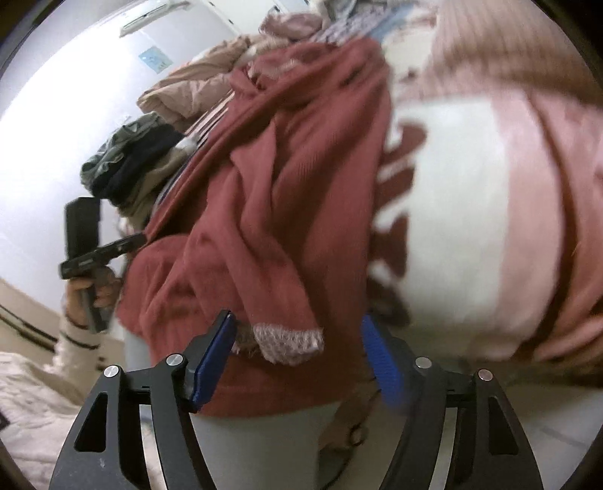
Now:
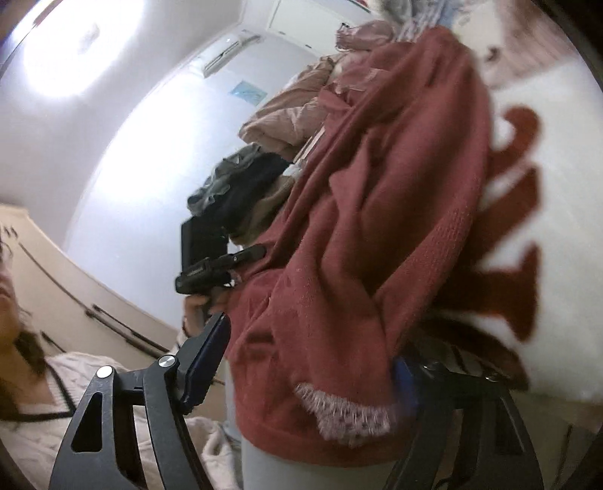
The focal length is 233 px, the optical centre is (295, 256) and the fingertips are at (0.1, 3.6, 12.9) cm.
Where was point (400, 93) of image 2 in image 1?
[312, 88]
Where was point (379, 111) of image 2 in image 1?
[288, 100]
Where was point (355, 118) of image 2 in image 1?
[263, 103]
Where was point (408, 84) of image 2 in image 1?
[322, 83]
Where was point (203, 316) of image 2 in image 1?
[89, 299]
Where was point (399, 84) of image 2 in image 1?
[313, 81]
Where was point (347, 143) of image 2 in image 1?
[250, 124]
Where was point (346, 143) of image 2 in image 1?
[249, 124]
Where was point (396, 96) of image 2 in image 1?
[307, 91]
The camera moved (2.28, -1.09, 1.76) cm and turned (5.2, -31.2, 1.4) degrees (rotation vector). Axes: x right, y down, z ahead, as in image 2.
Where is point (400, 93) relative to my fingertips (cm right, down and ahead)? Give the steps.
In image 1: (312, 88)
Lens distortion: too large to triangulate
Depth ≈ 16.8 cm
Right of the camera ≈ 10.2 cm
Down from the camera ≈ -15.9 cm
Offset = (right, down, depth) − fingertips = (10.2, -15.9, 16.8) − (0.1, 3.6, 12.9) = (10.1, -19.5, 3.9) cm
Between the fingers? no
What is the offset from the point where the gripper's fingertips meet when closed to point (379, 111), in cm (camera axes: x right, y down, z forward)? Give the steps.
In image 1: (288, 100)
Lens distortion: too large to triangulate
Depth ≈ 17.9 cm
Right of the camera ≈ 8.0 cm
Down from the camera ≈ -13.8 cm
Offset = (right, down, depth) − fingertips = (8.0, -13.8, 17.9) − (0.1, 3.6, 12.9) = (7.9, -17.4, 5.0) cm
Between the fingers? no
